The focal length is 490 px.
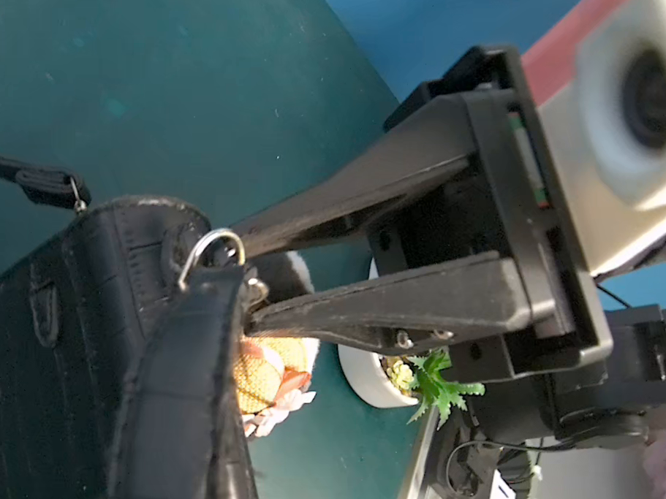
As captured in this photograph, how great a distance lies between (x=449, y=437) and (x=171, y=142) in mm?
306

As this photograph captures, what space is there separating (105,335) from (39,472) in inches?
2.42

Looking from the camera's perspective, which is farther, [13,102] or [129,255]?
[13,102]

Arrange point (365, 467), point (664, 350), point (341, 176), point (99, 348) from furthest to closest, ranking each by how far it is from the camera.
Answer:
1. point (664, 350)
2. point (365, 467)
3. point (341, 176)
4. point (99, 348)

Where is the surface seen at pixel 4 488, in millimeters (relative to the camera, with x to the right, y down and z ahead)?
(-124, 85, 156)

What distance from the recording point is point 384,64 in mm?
612

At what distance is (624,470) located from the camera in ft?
2.158

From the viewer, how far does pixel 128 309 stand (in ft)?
0.426

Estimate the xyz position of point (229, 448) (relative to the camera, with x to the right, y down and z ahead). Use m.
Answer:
(-0.016, 0.029, 0.071)

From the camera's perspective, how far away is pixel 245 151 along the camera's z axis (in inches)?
14.43

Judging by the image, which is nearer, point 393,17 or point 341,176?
point 341,176

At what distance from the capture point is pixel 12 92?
24.4 centimetres

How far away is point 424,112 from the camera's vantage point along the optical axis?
0.166 m

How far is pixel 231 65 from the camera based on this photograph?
387 millimetres

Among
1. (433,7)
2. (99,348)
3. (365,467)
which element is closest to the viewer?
(99,348)

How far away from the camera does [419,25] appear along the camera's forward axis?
585 mm

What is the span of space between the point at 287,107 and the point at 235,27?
0.239ft

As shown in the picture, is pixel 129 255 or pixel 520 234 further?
pixel 520 234

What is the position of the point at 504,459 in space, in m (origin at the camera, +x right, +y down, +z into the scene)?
(0.143, 0.175, 0.467)

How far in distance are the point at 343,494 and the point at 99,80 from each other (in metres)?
0.298

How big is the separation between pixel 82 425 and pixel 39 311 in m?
0.042

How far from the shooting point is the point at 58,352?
14.1cm

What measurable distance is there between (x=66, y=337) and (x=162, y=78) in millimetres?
235
